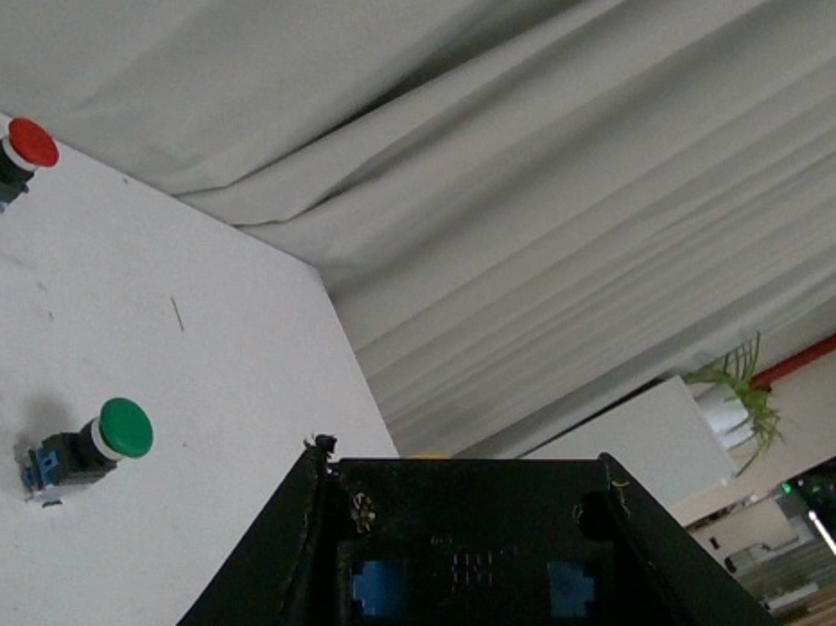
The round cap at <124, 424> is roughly 3.1 cm across.
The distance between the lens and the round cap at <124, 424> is 41.2 cm.
